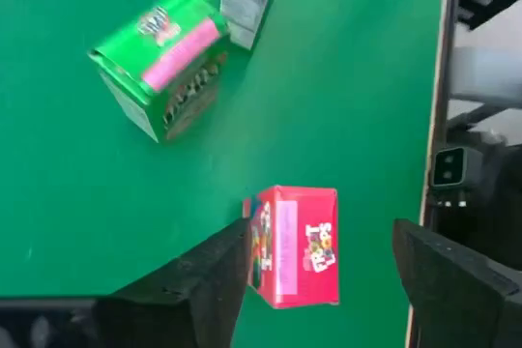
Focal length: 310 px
(1) Horizontal direction for moving the red-pink box near (290, 212) to the green box near (159, 59)? (left/right)
Solution: Left.
(2) Which vertical direction in the image is the red-pink box near (290, 212) from the green box near (159, 59)? Answer up or down.
Solution: Down.
